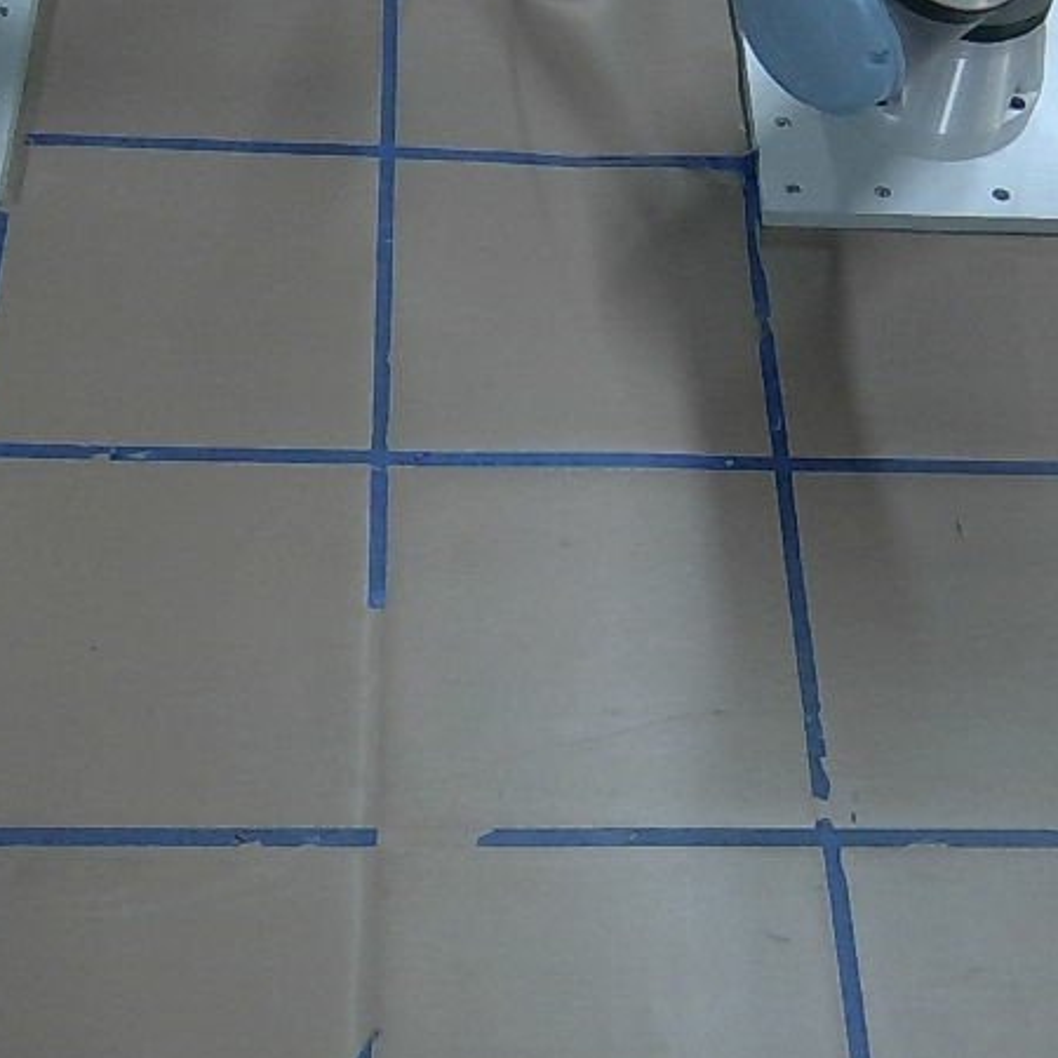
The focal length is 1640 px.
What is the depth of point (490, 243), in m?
1.057
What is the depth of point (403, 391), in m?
0.992
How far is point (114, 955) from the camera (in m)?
0.815
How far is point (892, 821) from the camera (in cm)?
86.9
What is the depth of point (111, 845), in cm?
84.3
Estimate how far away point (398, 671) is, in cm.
90.1
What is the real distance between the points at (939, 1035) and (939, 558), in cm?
27.8
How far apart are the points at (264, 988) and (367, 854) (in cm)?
8.5
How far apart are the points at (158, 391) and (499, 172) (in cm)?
28.0
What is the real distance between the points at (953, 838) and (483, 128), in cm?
56.2
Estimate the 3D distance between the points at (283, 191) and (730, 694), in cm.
44.7
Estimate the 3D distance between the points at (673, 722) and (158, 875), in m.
0.284
